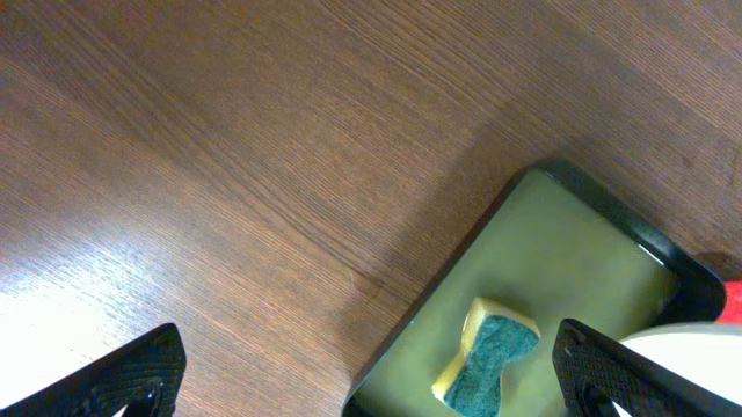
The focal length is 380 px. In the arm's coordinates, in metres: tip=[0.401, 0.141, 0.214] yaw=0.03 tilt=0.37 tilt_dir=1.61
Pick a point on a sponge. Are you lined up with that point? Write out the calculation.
Sponge: pixel (501, 335)
Going straight down, the gripper lands at: (372, 225)
Gap right in the image ≈ 0.102 m
Gap up in the image ≈ -0.082 m
Image right, in the arm's axes = (cos(yaw), sin(yaw)) = (cos(0.03), sin(0.03)) = (1.000, 0.030)
Image up, in the arm's axes = (-sin(yaw), cos(yaw)) = (-0.030, 1.000)
Move = gap right * image right + gap up * image up = 0.102 * (1.000, 0.030) + (-0.082) * (-0.030, 1.000) = (0.104, -0.079) m
Target = tip + move = (0.401, 0.141) + (0.104, -0.079) = (0.505, 0.062) m
Distance to move = sqrt(0.104^2 + (-0.079)^2) = 0.131 m
Lined up (within 0.02 m)? 0.131 >= 0.02, so no
